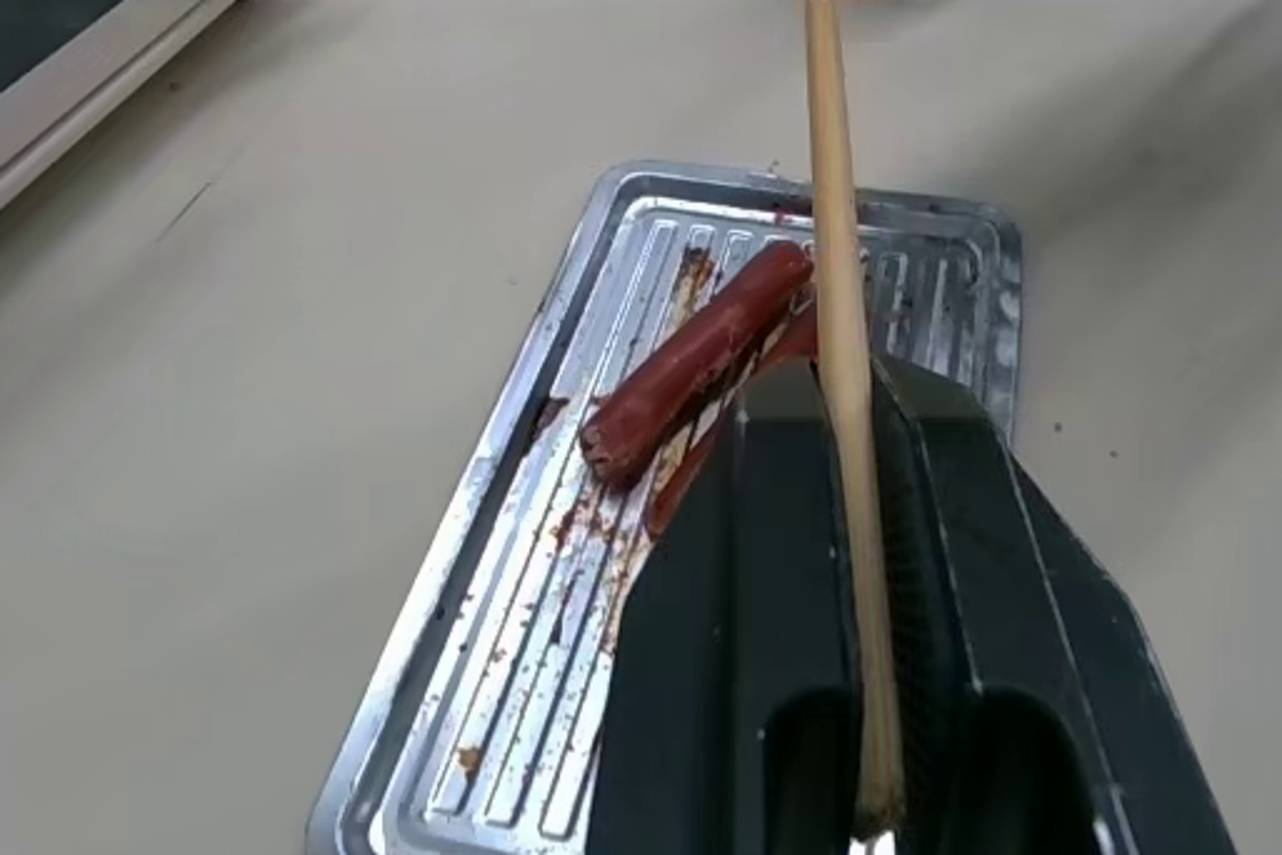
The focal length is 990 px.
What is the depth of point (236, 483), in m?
0.256
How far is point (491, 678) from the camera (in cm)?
22.0
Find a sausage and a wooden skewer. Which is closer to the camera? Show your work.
Sausage: pixel (633, 421), depth ≈ 25.2 cm
Wooden skewer: pixel (838, 278), depth ≈ 9.4 cm
Depths: 9.4 < 25.2
Closer to the camera: wooden skewer
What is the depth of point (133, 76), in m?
0.326
